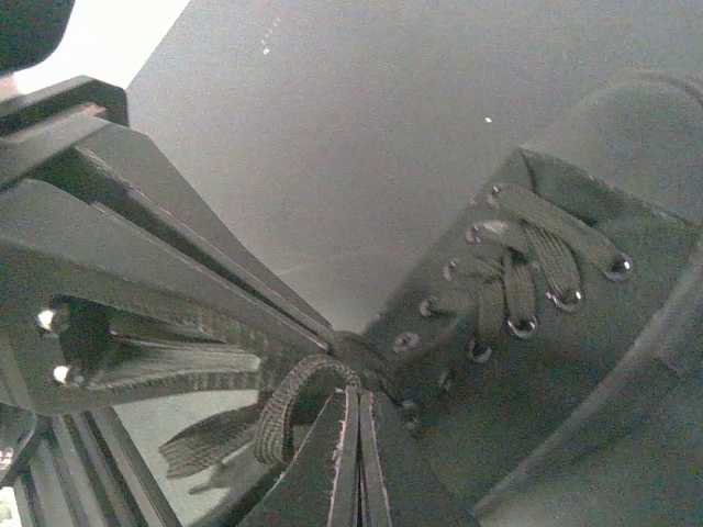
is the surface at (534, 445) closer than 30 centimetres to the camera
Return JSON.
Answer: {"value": true}
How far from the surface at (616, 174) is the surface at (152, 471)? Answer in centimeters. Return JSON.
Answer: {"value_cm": 27.6}
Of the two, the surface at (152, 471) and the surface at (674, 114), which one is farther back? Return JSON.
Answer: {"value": "surface at (152, 471)"}
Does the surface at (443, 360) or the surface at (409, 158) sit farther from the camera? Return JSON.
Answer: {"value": "surface at (409, 158)"}
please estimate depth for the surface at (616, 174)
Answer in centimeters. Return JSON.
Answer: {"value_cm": 13.4}
